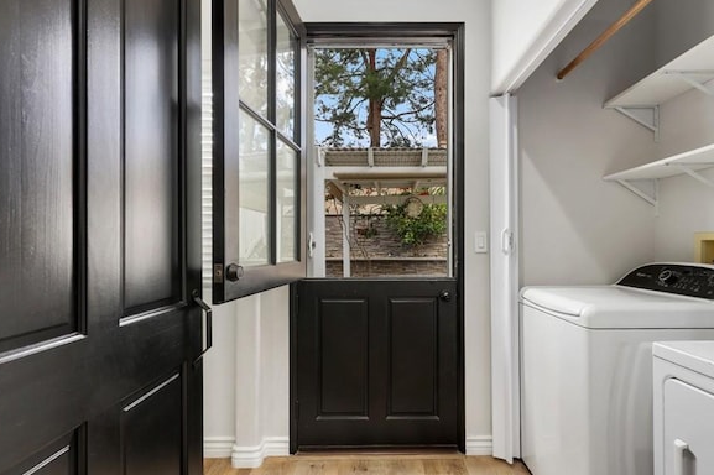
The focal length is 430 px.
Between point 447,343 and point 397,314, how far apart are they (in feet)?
1.03

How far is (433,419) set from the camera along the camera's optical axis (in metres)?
2.38

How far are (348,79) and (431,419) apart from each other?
1985 millimetres

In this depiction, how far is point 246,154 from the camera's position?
61.1 inches

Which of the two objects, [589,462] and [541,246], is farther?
[541,246]

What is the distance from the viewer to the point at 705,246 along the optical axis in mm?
1969

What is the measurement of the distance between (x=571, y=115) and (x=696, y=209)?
768 millimetres

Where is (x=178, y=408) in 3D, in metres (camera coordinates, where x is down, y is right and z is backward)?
(0.49, -0.51, -1.24)

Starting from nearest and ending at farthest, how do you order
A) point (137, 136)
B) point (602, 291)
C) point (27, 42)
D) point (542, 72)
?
point (27, 42) → point (137, 136) → point (602, 291) → point (542, 72)

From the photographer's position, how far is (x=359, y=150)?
255cm

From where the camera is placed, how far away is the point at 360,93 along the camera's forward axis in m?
2.53

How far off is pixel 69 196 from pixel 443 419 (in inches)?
85.2

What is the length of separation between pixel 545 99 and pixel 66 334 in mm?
2447

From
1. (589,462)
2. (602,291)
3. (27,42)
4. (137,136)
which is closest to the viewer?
(27,42)

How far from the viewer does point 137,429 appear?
1.03 metres

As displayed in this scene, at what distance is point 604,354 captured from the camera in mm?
1599

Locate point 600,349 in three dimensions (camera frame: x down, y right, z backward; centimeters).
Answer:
(42, 90, -160)

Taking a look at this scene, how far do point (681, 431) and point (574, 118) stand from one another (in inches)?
68.1

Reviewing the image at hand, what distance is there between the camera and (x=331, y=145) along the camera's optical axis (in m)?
2.56

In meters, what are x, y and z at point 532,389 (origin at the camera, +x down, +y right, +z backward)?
(0.74, 0.86, -2.10)

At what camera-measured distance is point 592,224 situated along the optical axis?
7.80 feet

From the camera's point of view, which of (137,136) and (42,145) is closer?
(42,145)

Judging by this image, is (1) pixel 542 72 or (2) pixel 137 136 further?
(1) pixel 542 72
